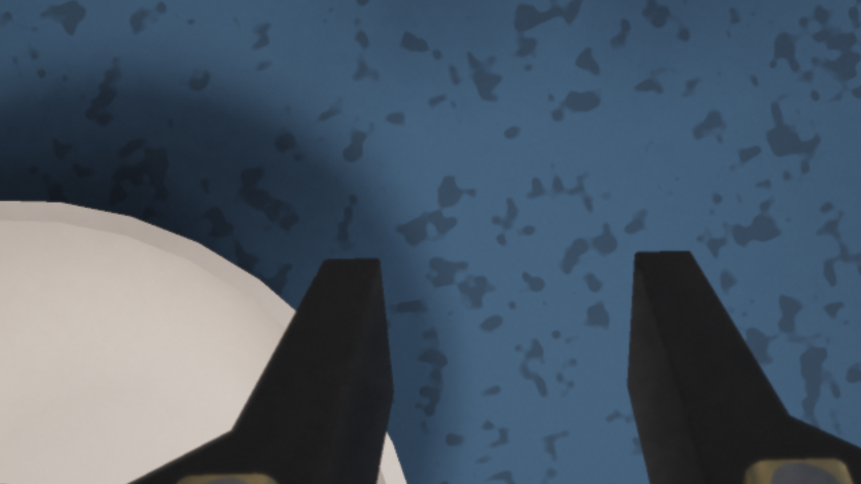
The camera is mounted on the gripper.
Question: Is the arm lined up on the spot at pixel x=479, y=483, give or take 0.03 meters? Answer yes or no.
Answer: no

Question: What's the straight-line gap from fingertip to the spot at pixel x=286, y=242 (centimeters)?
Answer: 7.7 centimeters, roughly.

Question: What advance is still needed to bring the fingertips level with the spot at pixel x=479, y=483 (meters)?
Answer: Around 0.041 meters forward.

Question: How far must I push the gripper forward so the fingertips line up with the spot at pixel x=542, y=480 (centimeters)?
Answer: 4.1 centimeters or so.

